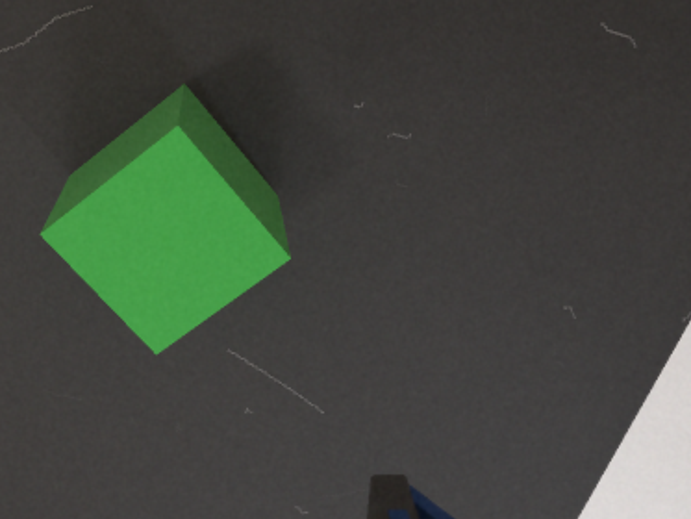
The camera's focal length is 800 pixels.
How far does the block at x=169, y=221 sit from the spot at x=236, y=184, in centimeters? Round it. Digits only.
2
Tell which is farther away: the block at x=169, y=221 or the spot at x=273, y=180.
spot at x=273, y=180
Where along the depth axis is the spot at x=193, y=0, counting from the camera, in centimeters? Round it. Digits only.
24
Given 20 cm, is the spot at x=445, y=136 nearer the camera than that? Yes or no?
no
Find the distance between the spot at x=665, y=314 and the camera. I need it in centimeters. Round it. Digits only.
32
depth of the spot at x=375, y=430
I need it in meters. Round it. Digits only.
0.33
